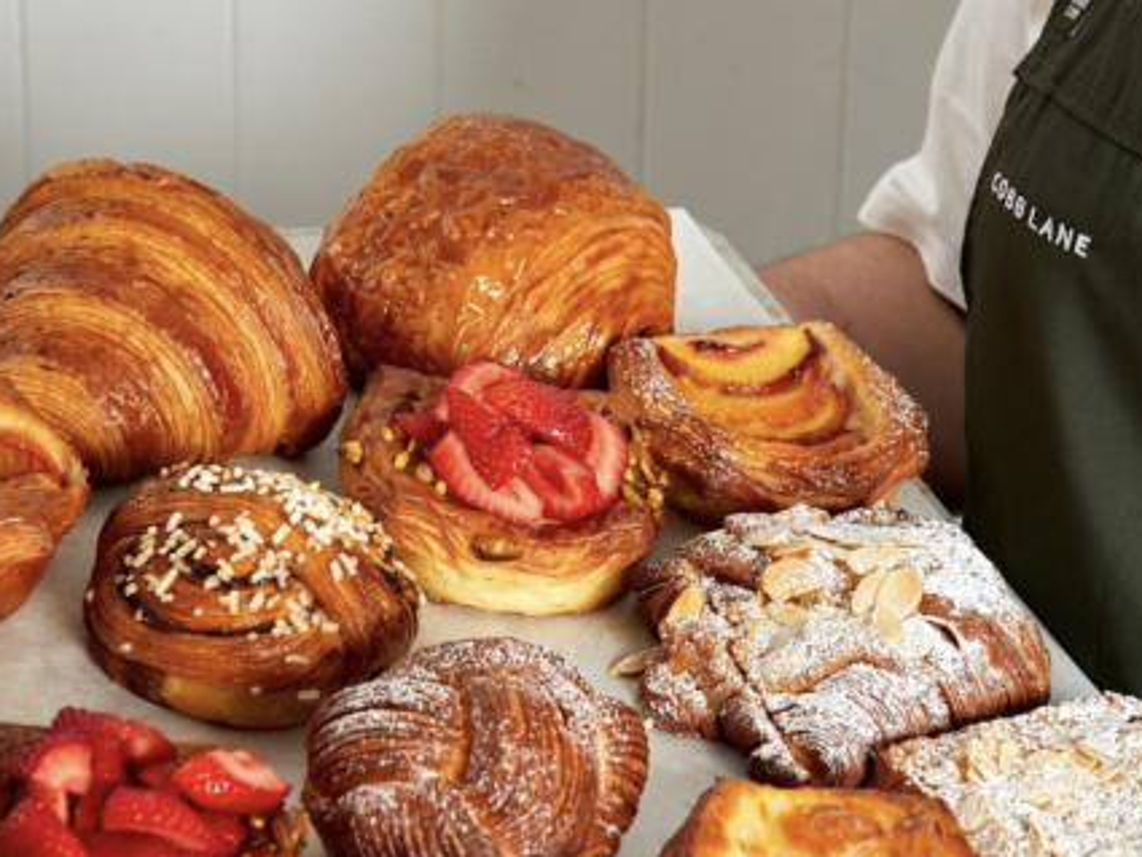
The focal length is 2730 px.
Estimate depth: the strawberry tart near (503, 487). Answer: 807mm
What's the distance from my viewpoint to the laminated pastry near (834, 640)? Answer: 786mm
Given pixel (423, 815) and pixel (1060, 506), return the one closer to the camera. Answer: Pixel (423, 815)
